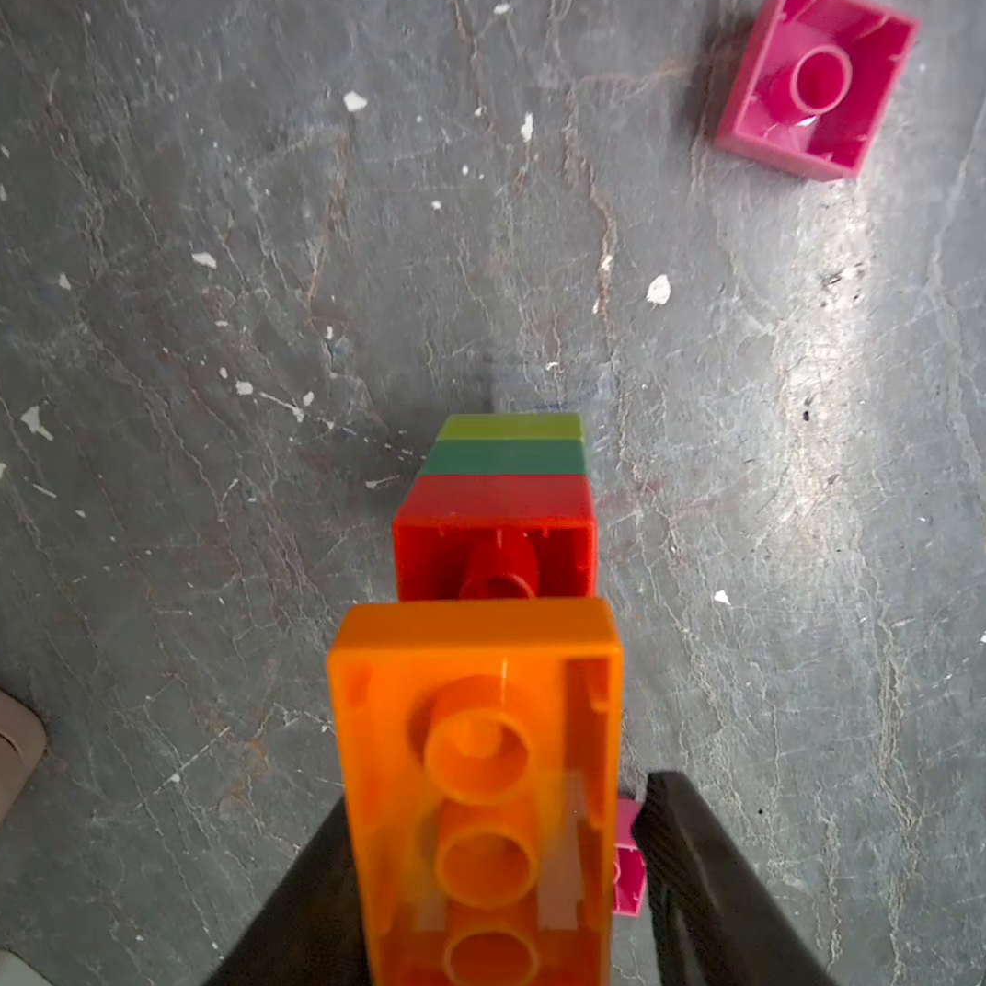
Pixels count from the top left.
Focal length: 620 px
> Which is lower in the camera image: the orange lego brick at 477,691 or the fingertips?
In the camera image, the fingertips appear lower than the orange lego brick at 477,691.
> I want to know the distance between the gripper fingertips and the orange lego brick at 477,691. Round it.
Looks like 4 cm.
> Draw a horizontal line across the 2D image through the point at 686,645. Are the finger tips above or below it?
In the 2D image, the finger tips are below the point at 686,645.
